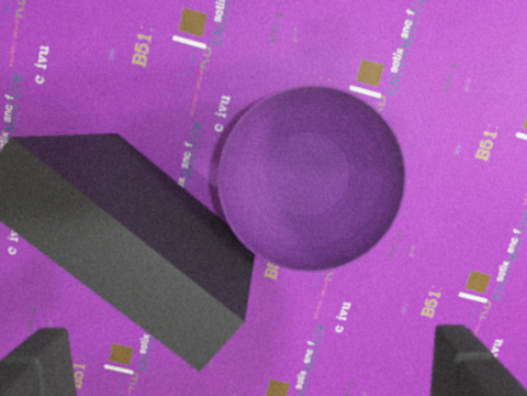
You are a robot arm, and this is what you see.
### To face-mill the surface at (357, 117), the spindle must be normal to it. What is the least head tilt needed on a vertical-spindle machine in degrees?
~56°.

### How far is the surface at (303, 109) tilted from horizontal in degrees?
~44°.

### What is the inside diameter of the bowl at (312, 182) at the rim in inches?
~6.5 inches.

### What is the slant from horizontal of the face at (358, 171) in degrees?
~33°.

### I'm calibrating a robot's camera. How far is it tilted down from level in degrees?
~80°.

